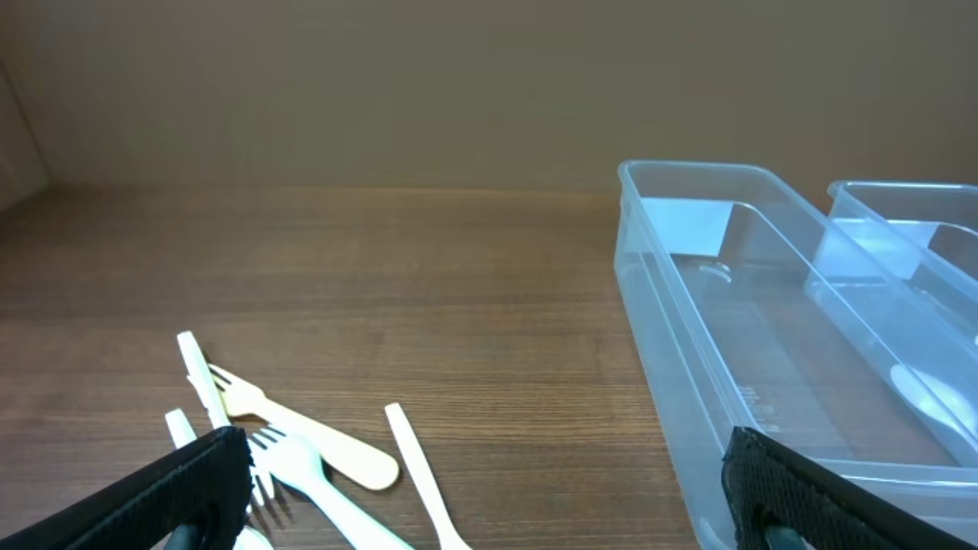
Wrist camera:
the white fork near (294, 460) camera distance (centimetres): 26.7
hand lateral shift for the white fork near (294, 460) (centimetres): 10.5 to the left
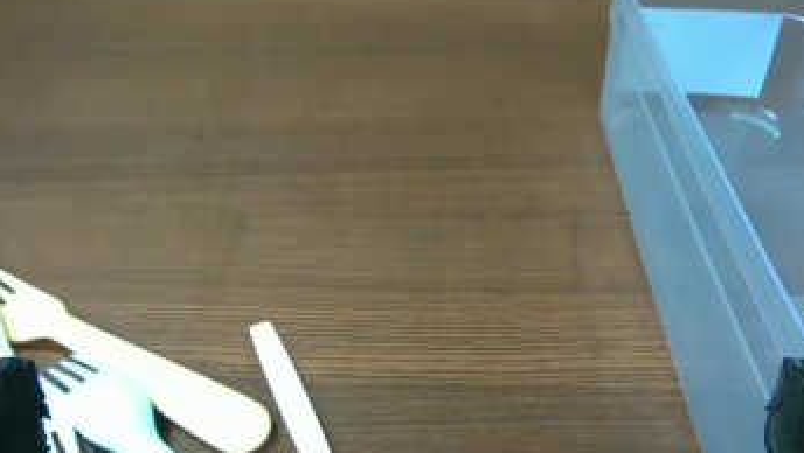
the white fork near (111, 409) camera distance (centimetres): 26.7
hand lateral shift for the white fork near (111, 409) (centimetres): 10.5 to the left
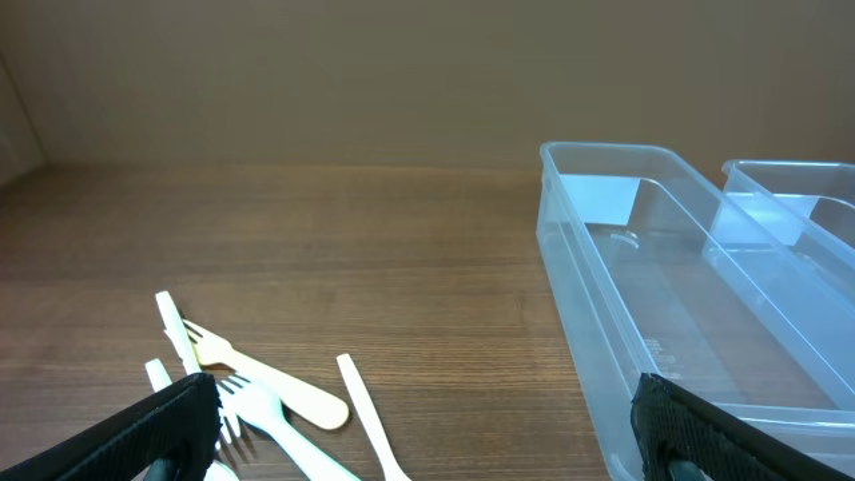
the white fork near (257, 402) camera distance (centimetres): 26.8
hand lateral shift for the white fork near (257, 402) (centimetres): 10.6 to the left
